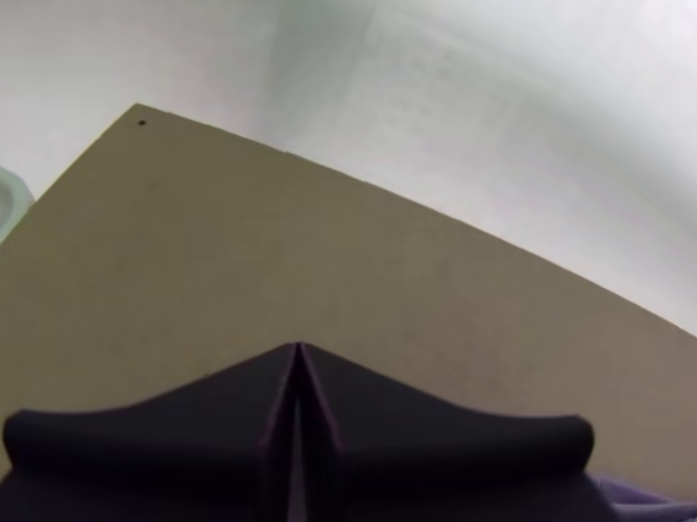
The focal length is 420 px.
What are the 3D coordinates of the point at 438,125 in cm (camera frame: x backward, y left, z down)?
(-36.7, -8.4, -12.2)

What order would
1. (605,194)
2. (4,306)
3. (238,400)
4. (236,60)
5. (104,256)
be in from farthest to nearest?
(605,194), (236,60), (104,256), (4,306), (238,400)

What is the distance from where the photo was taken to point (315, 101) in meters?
0.366

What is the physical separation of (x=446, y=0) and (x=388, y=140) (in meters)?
0.143

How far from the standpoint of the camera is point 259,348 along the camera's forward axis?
242 mm

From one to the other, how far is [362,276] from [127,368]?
0.170 m

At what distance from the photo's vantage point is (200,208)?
11.51 inches

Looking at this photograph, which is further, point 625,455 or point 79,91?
point 79,91

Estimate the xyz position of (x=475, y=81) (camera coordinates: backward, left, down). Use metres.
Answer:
(-0.329, -0.112, -0.151)

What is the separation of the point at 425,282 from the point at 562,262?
235mm

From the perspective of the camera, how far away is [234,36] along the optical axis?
32.4 cm

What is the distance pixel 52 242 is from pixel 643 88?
496 millimetres

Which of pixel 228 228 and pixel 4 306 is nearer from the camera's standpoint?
pixel 4 306

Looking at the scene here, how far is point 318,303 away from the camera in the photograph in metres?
0.277

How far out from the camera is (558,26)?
27.7 centimetres

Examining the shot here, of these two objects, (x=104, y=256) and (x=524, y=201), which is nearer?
(x=104, y=256)

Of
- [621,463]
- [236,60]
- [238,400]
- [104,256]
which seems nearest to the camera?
[238,400]

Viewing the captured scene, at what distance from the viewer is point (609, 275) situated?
45.5cm

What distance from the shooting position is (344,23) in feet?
1.011

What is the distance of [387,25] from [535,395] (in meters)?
0.310

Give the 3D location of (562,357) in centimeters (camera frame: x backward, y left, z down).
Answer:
(-31.9, -18.2, 8.1)

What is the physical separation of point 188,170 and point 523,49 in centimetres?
29.3

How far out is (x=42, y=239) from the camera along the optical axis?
9.08 inches
